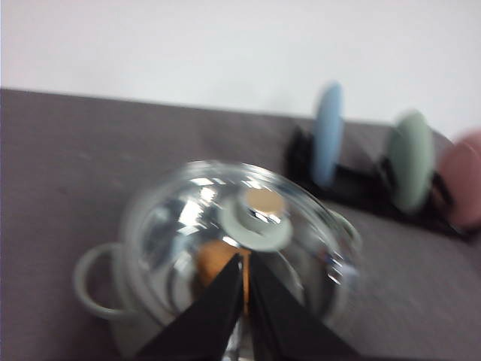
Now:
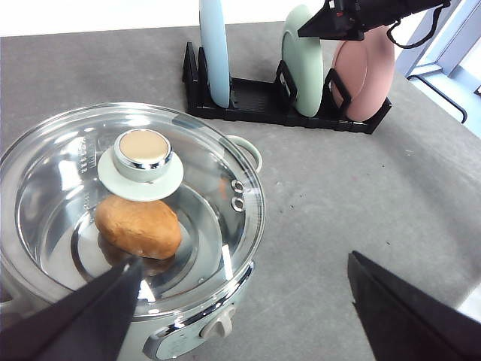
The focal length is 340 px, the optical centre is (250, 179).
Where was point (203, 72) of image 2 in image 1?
[308, 155]
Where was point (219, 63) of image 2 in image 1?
[329, 149]
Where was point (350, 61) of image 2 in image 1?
[459, 169]
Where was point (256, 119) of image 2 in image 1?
[349, 205]
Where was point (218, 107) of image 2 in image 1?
[315, 186]
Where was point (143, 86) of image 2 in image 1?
[252, 157]
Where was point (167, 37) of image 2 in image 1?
[279, 121]
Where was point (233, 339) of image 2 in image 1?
out of view
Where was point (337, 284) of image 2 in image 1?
out of view
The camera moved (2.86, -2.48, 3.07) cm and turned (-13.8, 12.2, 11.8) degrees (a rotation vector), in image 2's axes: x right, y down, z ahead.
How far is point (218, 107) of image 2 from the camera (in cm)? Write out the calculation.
Match in image 1: (315, 186)
Lens distortion: small
Without the rotation = (315, 186) rotated by (13.8, -12.2, -11.8) degrees = (234, 98)
Parallax in x = 234 - 218 = 16 px
Pixels from centre = 234 - 250 = -16 px
Depth = (focal length * move right - pixels from centre * move ahead) / parallax = (340 * 2.86 - (-16) * 3.07) / 16 = (972.4 - (-49.12)) / 16 = 1021.52 / 16 = 63.8 cm
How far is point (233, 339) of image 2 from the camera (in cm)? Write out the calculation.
Match in image 1: out of view, so can't triangulate
Estimated depth: about 39.4 cm
